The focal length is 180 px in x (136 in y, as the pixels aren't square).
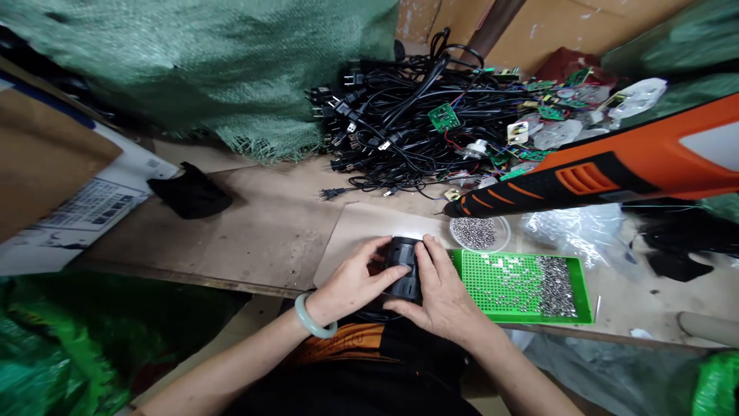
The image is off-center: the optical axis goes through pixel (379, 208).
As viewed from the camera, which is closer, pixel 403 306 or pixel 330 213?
pixel 403 306

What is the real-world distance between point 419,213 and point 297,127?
0.298 meters

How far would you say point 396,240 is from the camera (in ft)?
0.988

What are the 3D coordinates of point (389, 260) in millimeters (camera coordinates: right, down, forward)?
(15, 109, 289)

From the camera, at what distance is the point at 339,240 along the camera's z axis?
336mm

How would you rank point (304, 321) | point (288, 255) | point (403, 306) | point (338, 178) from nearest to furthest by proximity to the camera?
point (304, 321) → point (403, 306) → point (288, 255) → point (338, 178)

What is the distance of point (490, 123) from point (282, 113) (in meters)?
0.363

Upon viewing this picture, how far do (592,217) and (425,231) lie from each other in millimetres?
289

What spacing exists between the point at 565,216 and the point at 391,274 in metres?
0.333

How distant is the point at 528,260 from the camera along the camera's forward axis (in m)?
0.369

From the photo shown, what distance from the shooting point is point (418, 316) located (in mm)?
238

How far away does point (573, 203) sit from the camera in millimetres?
95

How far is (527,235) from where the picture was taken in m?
0.375

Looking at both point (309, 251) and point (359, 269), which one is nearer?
point (359, 269)

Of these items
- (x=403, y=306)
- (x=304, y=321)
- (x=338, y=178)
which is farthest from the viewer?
(x=338, y=178)

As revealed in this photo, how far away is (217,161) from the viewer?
35.5cm

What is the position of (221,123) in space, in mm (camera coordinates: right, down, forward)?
(-238, -169, 274)

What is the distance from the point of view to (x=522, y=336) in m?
0.625

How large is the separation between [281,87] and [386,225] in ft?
1.057

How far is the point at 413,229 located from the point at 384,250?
0.083m

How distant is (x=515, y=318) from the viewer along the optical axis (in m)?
0.332

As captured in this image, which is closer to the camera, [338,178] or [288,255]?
[288,255]

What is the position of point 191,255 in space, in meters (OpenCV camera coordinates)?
(-0.312, 0.101, 0.301)
